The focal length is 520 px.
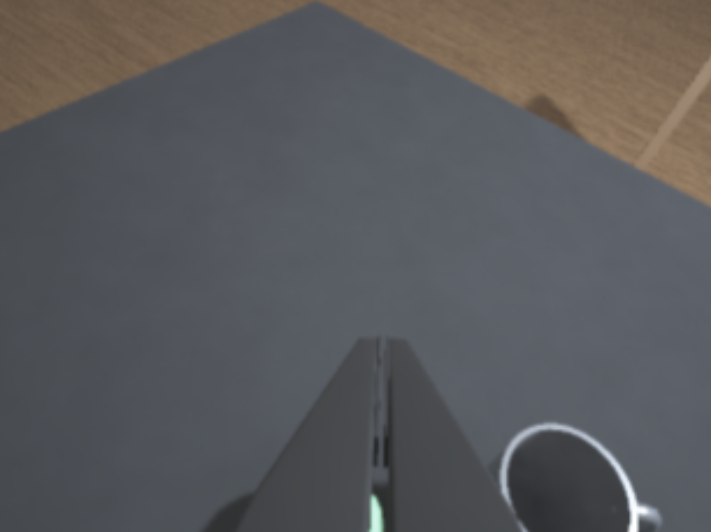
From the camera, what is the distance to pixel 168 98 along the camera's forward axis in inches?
24.13

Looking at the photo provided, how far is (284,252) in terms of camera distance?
0.492 metres

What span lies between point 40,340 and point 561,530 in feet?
1.325

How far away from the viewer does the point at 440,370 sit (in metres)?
0.435

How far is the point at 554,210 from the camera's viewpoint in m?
0.582

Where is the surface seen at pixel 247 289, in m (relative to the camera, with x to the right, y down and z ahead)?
(-0.094, 0.020, 0.461)

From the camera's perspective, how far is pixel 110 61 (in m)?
1.962

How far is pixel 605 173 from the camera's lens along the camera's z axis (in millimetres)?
640

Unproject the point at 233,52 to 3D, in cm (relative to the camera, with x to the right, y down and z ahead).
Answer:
(-16.1, -28.5, 69.4)

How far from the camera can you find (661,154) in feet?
6.841

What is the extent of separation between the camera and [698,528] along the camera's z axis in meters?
0.379
